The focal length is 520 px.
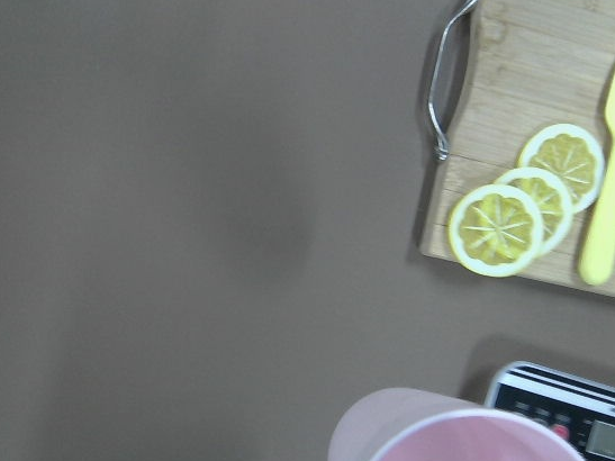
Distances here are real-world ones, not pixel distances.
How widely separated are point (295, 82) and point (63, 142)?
0.15m

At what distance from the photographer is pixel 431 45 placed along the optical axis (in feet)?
1.15

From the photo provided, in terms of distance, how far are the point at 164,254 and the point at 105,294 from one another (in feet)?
0.15

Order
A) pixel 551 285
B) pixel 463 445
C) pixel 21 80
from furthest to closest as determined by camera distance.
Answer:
pixel 551 285, pixel 21 80, pixel 463 445

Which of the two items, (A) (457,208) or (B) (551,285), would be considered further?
(B) (551,285)

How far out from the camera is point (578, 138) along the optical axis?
0.35 m

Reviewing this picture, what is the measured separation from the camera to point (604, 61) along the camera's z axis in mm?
347

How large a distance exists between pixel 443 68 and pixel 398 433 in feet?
0.84

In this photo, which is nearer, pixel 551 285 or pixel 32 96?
pixel 32 96

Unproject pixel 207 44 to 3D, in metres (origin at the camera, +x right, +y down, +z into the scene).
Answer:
(-0.064, -0.118, 0.335)

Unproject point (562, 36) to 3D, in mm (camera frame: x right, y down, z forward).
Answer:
(166, -126, 345)

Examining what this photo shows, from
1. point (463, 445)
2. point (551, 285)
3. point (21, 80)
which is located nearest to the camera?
point (463, 445)

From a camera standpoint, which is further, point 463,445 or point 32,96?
point 32,96

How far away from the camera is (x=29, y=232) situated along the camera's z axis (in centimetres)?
32.1

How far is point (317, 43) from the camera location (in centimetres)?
34.3

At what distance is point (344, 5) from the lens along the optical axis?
13.57 inches

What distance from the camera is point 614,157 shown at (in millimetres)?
349

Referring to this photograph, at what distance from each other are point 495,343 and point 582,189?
0.12 meters

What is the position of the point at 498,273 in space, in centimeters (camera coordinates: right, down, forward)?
(12.0, 2.7, 33.0)

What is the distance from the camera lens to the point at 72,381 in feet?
1.06

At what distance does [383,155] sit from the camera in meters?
0.35

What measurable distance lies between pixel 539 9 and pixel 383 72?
10.8cm

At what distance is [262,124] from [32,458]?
25.7 centimetres
